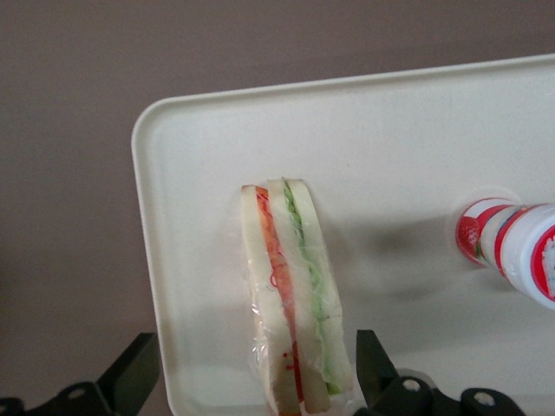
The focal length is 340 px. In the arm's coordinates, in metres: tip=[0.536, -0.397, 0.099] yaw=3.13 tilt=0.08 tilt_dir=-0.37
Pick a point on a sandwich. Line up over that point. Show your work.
Sandwich: pixel (290, 295)
Spot straight below the gripper: (259, 306)
Offset right in the image ≈ 0.016 m
Offset up in the image ≈ 0.004 m
Image right, in the arm's axes = (cos(yaw), sin(yaw)) = (cos(3.13), sin(3.13)) = (-1.000, 0.012)
Image up, in the arm's axes = (-sin(yaw), cos(yaw)) = (-0.012, -1.000)
Move = offset right · image right + offset up · image up = 0.016 · (-1.000, 0.012) + 0.004 · (-0.012, -1.000) = (-0.016, -0.004) m
New position = tip + move = (0.536, -0.397) + (-0.016, -0.004) = (0.520, -0.401) m
Distance to move = √((-0.016)² + (-0.004)²) = 0.016 m
Already lined up (within 0.02 m)? 0.016 < 0.02, so yes
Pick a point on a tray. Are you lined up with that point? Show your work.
Tray: pixel (391, 156)
Spot straight below the gripper: (259, 306)
Offset right in the image ≈ 0.086 m
Offset up in the image ≈ 0.081 m
Image right, in the arm's axes = (cos(yaw), sin(yaw)) = (cos(3.13), sin(3.13)) = (-1.000, 0.012)
Image up, in the arm's axes = (-sin(yaw), cos(yaw)) = (-0.012, -1.000)
Move = offset right · image right + offset up · image up = 0.086 · (-1.000, 0.012) + 0.081 · (-0.012, -1.000) = (-0.087, -0.080) m
New position = tip + move = (0.536, -0.397) + (-0.087, -0.080) = (0.449, -0.477) m
Distance to move = √((-0.087)² + (-0.080)²) = 0.118 m
Lined up (within 0.02 m)? 0.118 ≥ 0.02, so no
